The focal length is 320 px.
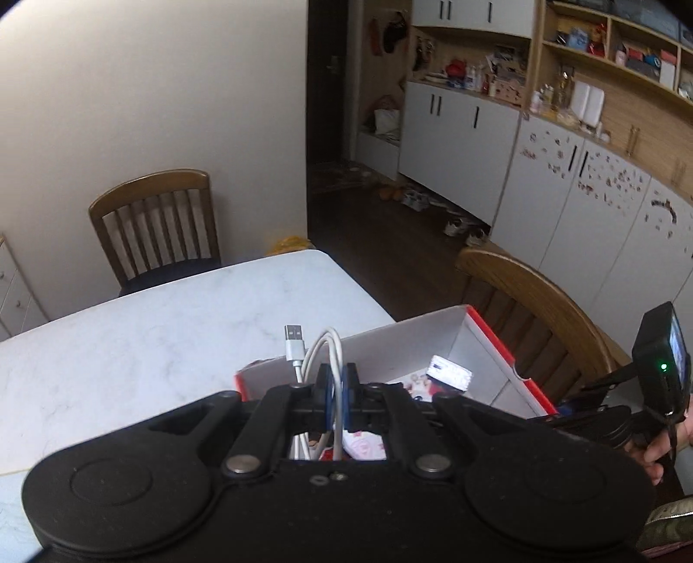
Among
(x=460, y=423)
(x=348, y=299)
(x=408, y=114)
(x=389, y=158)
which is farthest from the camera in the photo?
(x=389, y=158)

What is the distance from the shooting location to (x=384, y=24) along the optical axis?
207.9 centimetres

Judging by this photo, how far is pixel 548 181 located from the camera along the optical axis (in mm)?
1398

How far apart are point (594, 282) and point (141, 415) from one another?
1900 mm

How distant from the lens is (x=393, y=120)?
96.86 inches

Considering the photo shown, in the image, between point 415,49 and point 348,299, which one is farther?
point 415,49

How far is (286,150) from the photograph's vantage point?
3.865 ft

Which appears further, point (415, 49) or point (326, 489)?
point (415, 49)

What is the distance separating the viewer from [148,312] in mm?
486

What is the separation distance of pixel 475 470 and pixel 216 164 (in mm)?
1238

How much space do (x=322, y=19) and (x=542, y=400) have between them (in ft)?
9.97

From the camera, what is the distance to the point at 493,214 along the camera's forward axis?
1.84 metres

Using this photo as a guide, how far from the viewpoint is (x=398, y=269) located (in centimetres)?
181.9

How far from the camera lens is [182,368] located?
413 mm

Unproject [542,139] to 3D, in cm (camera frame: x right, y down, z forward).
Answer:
(107.3, -83.3, 132.8)

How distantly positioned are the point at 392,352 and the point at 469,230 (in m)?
2.00

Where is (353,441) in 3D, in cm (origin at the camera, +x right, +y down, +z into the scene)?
(1.1, 13.3, 27.4)

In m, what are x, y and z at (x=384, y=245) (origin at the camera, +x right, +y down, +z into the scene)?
(0.271, -0.317, 2.000)

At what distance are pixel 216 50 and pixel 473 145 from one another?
5.222 feet

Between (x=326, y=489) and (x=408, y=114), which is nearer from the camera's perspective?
(x=326, y=489)

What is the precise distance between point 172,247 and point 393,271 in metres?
1.18

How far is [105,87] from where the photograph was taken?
25.86 inches

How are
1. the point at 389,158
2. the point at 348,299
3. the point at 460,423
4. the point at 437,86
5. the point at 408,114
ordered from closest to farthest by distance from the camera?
the point at 460,423 < the point at 348,299 < the point at 437,86 < the point at 408,114 < the point at 389,158
